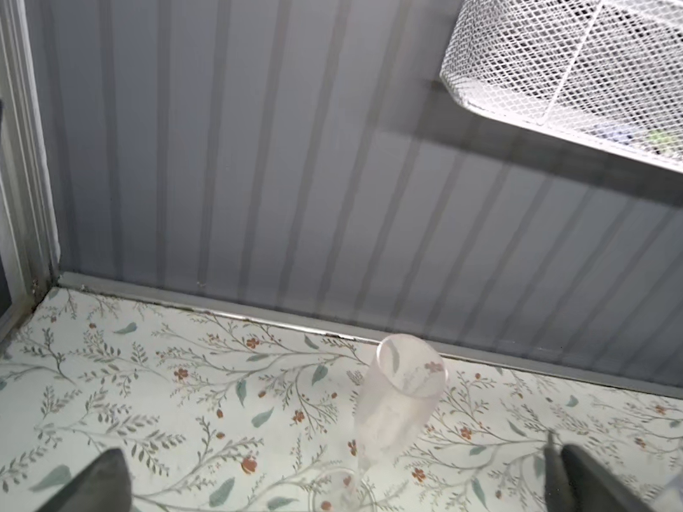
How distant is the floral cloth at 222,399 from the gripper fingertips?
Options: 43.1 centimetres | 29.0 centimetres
43.1 centimetres
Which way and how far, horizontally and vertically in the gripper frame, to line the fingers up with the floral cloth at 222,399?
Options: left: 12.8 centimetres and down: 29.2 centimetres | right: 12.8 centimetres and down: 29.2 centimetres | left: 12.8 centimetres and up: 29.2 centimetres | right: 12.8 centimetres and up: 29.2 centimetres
left: 12.8 centimetres and down: 29.2 centimetres
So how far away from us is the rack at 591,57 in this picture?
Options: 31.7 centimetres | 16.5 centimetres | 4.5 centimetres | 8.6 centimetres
31.7 centimetres
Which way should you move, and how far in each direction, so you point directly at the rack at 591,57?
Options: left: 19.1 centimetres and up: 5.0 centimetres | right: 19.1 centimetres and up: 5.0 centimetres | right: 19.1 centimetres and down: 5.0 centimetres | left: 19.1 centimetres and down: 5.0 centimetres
right: 19.1 centimetres and up: 5.0 centimetres
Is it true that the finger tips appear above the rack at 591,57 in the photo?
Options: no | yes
no
